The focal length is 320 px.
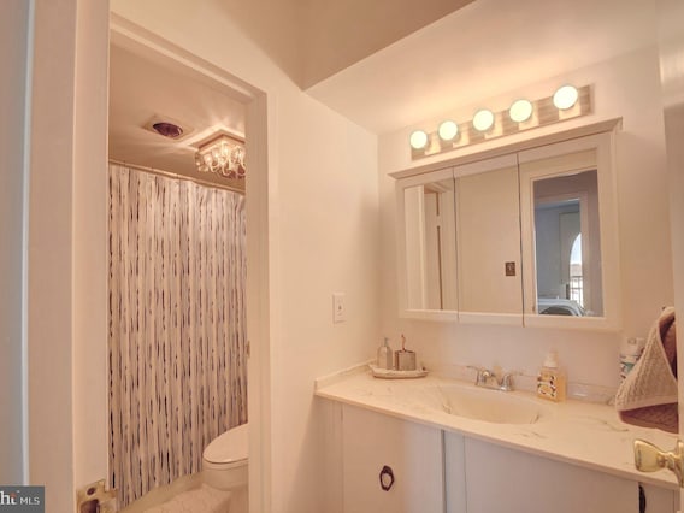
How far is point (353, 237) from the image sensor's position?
1576 mm

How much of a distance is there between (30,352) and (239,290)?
2.17m

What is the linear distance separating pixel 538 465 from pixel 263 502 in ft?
3.03

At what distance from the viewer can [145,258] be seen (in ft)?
6.30

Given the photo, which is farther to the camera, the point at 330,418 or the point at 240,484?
the point at 240,484

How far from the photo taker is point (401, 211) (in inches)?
61.9

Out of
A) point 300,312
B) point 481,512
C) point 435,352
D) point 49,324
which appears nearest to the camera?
point 49,324

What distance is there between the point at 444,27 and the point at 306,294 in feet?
3.45

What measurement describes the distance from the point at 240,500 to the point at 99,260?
1898mm

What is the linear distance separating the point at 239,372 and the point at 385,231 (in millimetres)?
1617

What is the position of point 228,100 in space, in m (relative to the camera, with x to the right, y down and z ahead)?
(-0.55, -0.75, 1.54)

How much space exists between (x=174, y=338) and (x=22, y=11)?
199 centimetres

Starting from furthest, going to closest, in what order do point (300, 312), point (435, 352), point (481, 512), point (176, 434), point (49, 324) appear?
point (176, 434) → point (435, 352) → point (300, 312) → point (481, 512) → point (49, 324)

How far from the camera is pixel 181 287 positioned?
209 cm

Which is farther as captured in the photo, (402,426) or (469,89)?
(469,89)

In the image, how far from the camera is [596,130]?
1079mm

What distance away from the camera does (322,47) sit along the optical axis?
1.29 meters

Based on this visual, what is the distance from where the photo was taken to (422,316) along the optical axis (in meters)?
1.48

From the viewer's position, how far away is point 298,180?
130 cm

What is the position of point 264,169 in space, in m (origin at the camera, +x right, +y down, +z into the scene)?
(-0.29, -0.33, 1.19)

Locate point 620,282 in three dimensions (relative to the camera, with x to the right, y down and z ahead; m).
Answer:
(0.94, 0.09, 1.06)

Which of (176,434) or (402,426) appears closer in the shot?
(402,426)

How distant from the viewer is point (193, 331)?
2.13 m
